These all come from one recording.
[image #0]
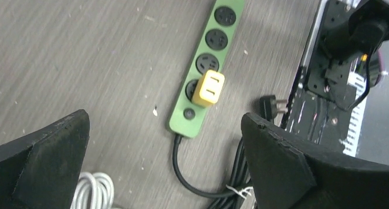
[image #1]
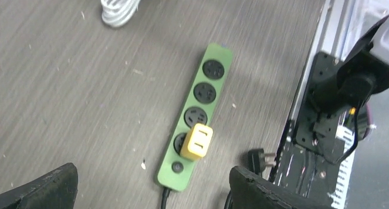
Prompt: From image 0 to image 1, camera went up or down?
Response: Up

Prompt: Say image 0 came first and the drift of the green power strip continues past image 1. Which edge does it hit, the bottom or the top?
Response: The bottom

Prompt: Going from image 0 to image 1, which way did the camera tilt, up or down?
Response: Up

